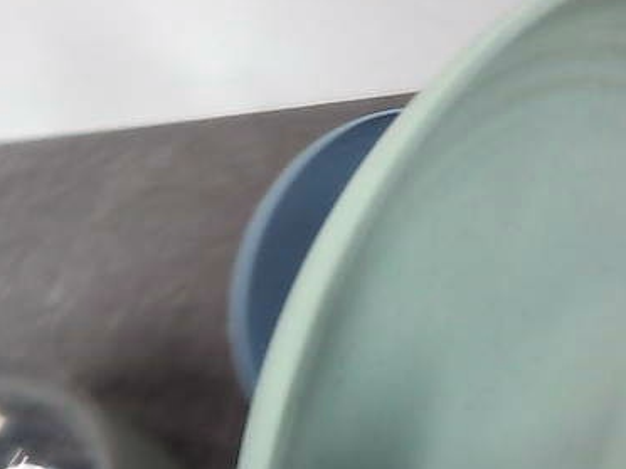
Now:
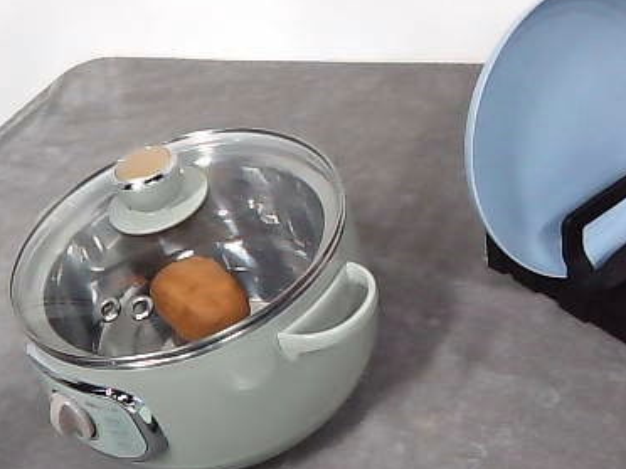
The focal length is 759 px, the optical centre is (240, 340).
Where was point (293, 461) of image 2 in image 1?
out of view
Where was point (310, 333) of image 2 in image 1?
out of view
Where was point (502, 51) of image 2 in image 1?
[250, 258]
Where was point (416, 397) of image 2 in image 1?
out of view
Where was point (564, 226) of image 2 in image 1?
hidden
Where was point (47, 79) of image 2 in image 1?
out of view
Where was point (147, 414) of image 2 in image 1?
out of view
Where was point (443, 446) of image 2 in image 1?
out of view
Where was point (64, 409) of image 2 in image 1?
out of view
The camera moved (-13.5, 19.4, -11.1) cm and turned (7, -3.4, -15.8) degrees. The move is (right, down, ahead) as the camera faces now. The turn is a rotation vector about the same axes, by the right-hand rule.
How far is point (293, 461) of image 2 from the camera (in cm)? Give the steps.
In image 1: out of view, so can't triangulate
Estimated depth ≈ 53.3 cm
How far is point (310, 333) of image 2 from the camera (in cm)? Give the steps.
In image 1: out of view, so can't triangulate
Estimated depth ≈ 45.9 cm
